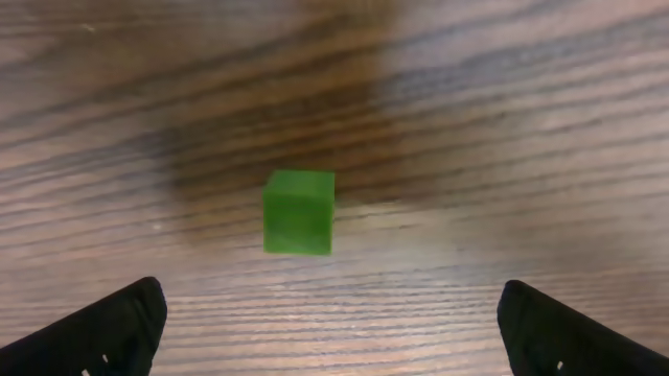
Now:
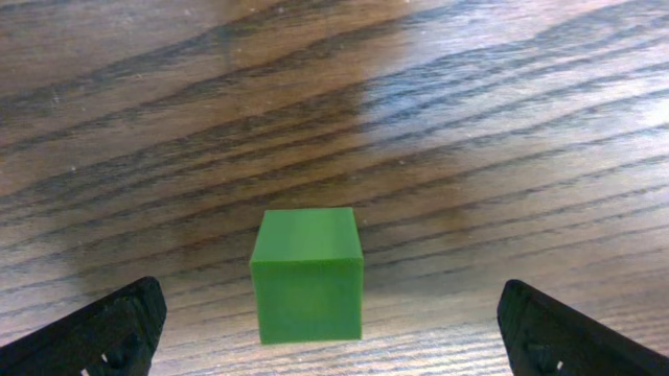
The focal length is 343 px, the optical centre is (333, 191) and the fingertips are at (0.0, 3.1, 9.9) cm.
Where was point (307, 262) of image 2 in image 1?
[299, 197]
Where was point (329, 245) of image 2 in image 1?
[313, 190]
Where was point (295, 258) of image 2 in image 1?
[291, 193]
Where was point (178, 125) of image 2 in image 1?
[220, 108]
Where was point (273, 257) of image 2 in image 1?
[276, 192]
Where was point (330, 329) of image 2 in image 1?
[310, 246]
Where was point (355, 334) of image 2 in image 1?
[326, 252]
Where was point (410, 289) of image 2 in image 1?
[374, 238]
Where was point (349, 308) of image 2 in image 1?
[323, 232]
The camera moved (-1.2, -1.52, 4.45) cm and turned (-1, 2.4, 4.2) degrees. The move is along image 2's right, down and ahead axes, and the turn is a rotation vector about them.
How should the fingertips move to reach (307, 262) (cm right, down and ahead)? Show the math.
Match in image 1: (299, 197)
Lens distortion: small
Corrected for the turn = (299, 197) rotated by (1, -2.4, -4.2) degrees = (285, 194)
Shift in y = 194 − 262 = -68 px
Pixels from centre = 194 − 191 = 3 px
Depth = (focal length × move down − pixels from centre × move ahead) / shift = (343 × (-1.52) − 3 × 4.45) / (-68) = (-521.36 − 13.35) / (-68) = -534.71 / (-68) = 7.9 cm
Right of the camera = (x − centre x) × depth / focal length = (307 − 333) × 7.9 / 343 = -0.6 cm
Down from the camera = (y − centre y) × depth / focal length = (262 − 191) × 7.9 / 343 = 1.6 cm
Offset = (right, down, depth) − fingertips = (-0.6, 1.6, 7.9) − (0.0, 3.1, 9.9) = (-0.6, -1.5, -2.0) cm
Is that point where the fingertips would close? no
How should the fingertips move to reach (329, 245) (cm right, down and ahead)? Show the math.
Match in image 1: (313, 190)
Lens distortion: small
Corrected for the turn = (313, 190) rotated by (1, -2.4, -4.2) degrees = (298, 186)
Shift in y = 186 − 245 = -59 px
Pixels from centre = 186 − 191 = -5 px
Depth = (focal length × move down − pixels from centre × move ahead) / shift = (343 × (-1.52) − (-5) × 4.45) / (-59) = (-521.36 − (-22.25)) / (-59) = -499.11 / (-59) = 8.5 cm
Right of the camera = (x − centre x) × depth / focal length = (329 − 333) × 8.5 / 343 = -0.1 cm
Down from the camera = (y − centre y) × depth / focal length = (245 − 191) × 8.5 / 343 = 1.3 cm
Offset = (right, down, depth) − fingertips = (-0.1, 1.3, 8.5) − (0.0, 3.1, 9.9) = (-0.1, -1.8, -1.4) cm
Is that point where the fingertips would close? no
